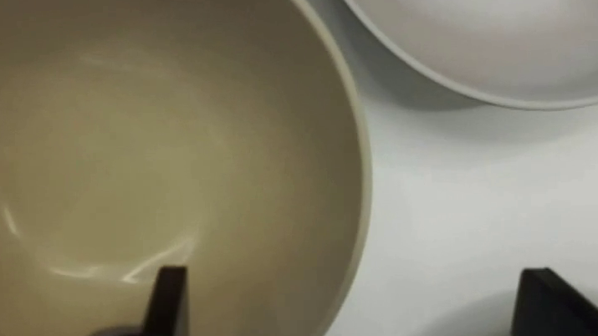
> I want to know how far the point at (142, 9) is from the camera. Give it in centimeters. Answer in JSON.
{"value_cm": 19.3}
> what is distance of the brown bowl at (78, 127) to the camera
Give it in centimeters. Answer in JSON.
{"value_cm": 21.7}
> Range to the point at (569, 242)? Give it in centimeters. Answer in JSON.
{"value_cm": 31.5}
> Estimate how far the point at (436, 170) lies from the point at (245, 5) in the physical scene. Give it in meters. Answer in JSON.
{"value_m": 0.144}
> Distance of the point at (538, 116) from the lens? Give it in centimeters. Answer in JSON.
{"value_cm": 29.9}
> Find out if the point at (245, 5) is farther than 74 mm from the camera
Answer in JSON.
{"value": true}
